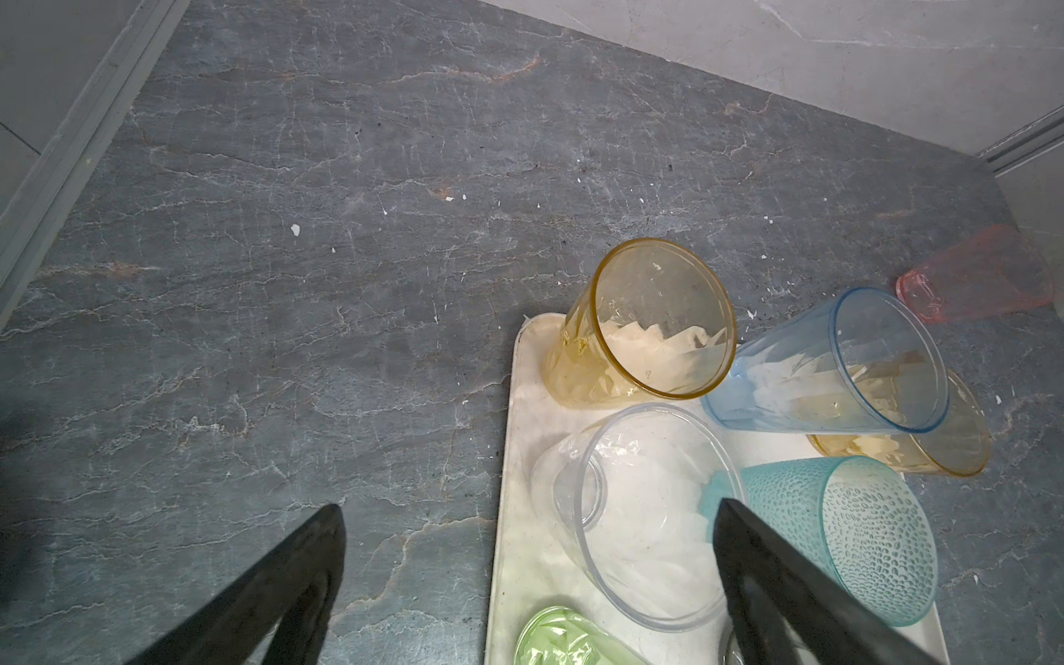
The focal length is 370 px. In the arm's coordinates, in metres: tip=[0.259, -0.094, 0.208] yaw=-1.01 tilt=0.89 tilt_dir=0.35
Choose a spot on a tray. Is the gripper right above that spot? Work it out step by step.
Tray: pixel (537, 578)
Where the gripper would land: (465, 501)
Gap right in the picture ≈ 0.054 m
Gap up in the picture ≈ -0.047 m
Picture right, in the arm's axes = (cos(yaw), sin(yaw)) = (cos(-1.01), sin(-1.01)) = (0.532, -0.847)
Picture up, in the arm's axes = (-sin(yaw), cos(yaw)) = (0.847, 0.532)
Move = gap right × picture right + gap up × picture up = 0.054 × (0.532, -0.847) + (-0.047) × (0.847, 0.532) = (-0.011, -0.071) m
Target = tip + move = (0.259, -0.094) + (-0.011, -0.071) = (0.248, -0.165) m
Length of the move = √((-0.011)² + (-0.071)²) = 0.072 m
Lined up (within 0.02 m)? 0.072 ≥ 0.02, so no
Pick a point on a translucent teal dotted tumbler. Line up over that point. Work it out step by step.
Translucent teal dotted tumbler: pixel (844, 509)
Where the gripper would land: (465, 501)
Gap right in the picture ≈ 0.201 m
Gap up in the picture ≈ -0.003 m
Picture right, in the arm's axes = (cos(yaw), sin(yaw)) = (cos(-1.01), sin(-1.01)) = (0.532, -0.847)
Picture up, in the arm's axes = (-sin(yaw), cos(yaw)) = (0.847, 0.532)
Move = gap right × picture right + gap up × picture up = 0.201 × (0.532, -0.847) + (-0.003) × (0.847, 0.532) = (0.104, -0.172) m
Target = tip + move = (0.259, -0.094) + (0.104, -0.172) = (0.363, -0.266) m
Length of the move = √(0.104² + (-0.172)²) = 0.201 m
Already lined up (within 0.02 m)? 0.201 ≥ 0.02, so no
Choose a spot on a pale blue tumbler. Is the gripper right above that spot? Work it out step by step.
Pale blue tumbler: pixel (844, 370)
Where the gripper would land: (465, 501)
Gap right in the picture ≈ 0.195 m
Gap up in the picture ≈ 0.064 m
Picture right, in the arm's axes = (cos(yaw), sin(yaw)) = (cos(-1.01), sin(-1.01)) = (0.532, -0.847)
Picture up, in the arm's axes = (-sin(yaw), cos(yaw)) = (0.847, 0.532)
Move = gap right × picture right + gap up × picture up = 0.195 × (0.532, -0.847) + 0.064 × (0.847, 0.532) = (0.158, -0.131) m
Target = tip + move = (0.259, -0.094) + (0.158, -0.131) = (0.417, -0.225) m
Length of the move = √(0.158² + (-0.131)²) = 0.205 m
Lined up (within 0.02 m)? 0.205 ≥ 0.02, so no
